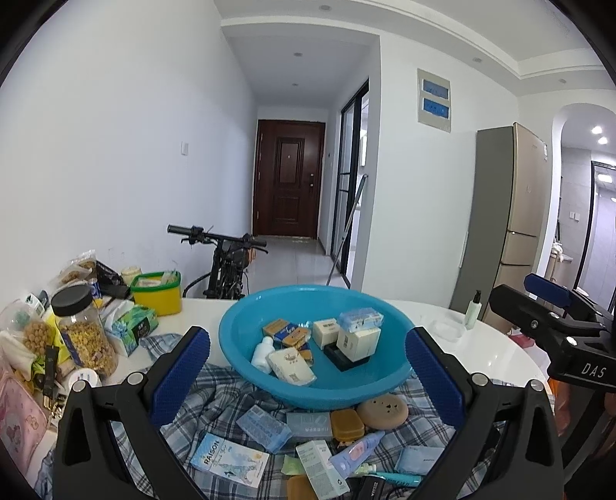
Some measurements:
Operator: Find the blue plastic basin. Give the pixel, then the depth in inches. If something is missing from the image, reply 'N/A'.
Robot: (246,330), 17 inches
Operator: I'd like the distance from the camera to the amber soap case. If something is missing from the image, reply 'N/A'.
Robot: 11 inches
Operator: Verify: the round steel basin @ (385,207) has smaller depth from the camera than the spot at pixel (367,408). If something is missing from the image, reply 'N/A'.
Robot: N/A
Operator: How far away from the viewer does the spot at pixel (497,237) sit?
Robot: 53 inches
